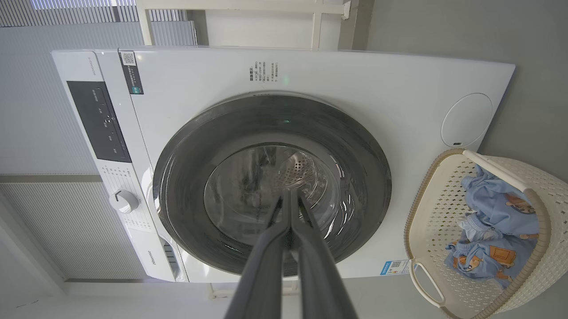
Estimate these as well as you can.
the point at [74, 284] depth from viewpoint:
1.76 m
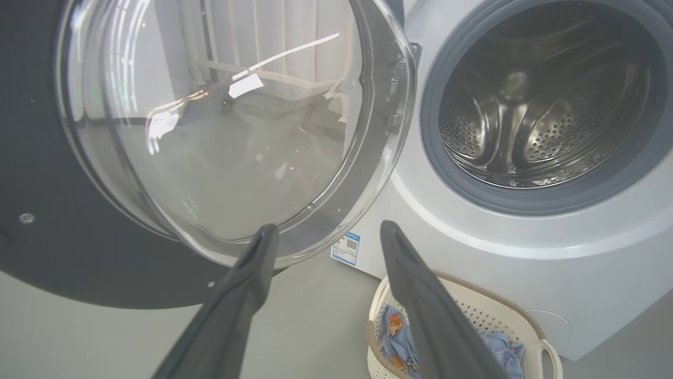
the point at [488, 191] depth from viewpoint:
0.44 m
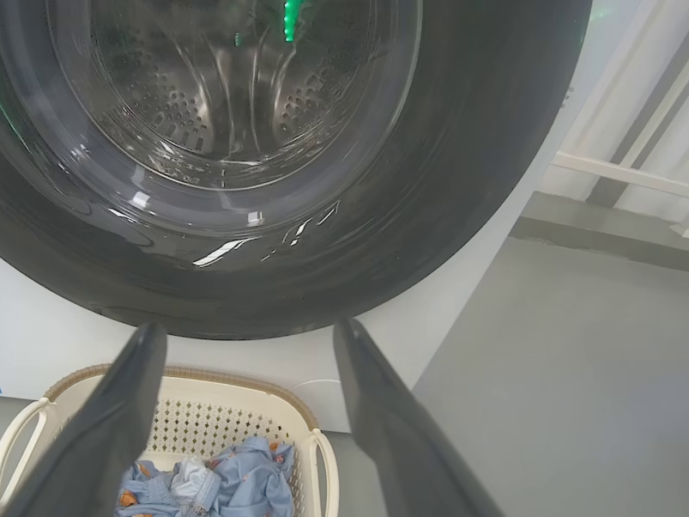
the point at [137, 87] depth from viewpoint:
0.32 m
